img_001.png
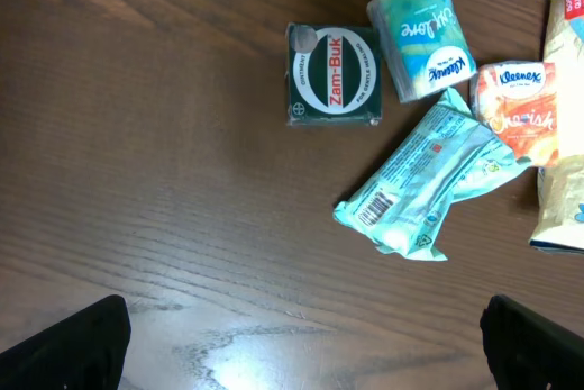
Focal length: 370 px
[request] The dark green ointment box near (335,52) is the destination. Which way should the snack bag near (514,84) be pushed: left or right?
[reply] Left
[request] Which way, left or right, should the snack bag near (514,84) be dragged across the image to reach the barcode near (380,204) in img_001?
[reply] Left
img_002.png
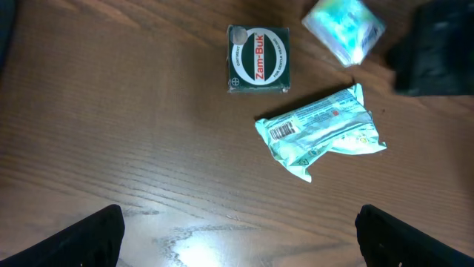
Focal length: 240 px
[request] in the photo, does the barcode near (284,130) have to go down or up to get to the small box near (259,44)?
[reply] Up
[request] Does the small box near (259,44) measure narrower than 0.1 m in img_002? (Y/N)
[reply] Y
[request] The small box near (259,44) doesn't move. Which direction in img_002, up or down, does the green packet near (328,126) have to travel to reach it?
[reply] Up
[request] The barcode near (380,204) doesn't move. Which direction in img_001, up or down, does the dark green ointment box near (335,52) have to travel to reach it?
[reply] Down
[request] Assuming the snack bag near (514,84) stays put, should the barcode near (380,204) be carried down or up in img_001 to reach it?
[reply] Up
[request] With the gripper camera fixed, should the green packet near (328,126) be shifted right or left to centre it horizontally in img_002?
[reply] Left
